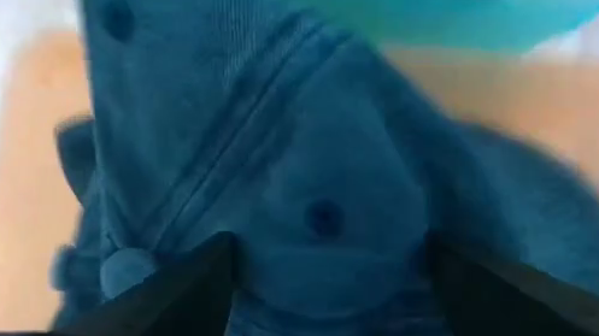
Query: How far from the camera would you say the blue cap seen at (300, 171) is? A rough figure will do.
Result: approx. 10 centimetres
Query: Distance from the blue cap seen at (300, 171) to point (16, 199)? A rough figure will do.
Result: approx. 19 centimetres
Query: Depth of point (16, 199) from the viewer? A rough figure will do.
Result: approx. 21 centimetres
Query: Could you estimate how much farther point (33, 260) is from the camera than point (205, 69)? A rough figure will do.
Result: approx. 10 centimetres
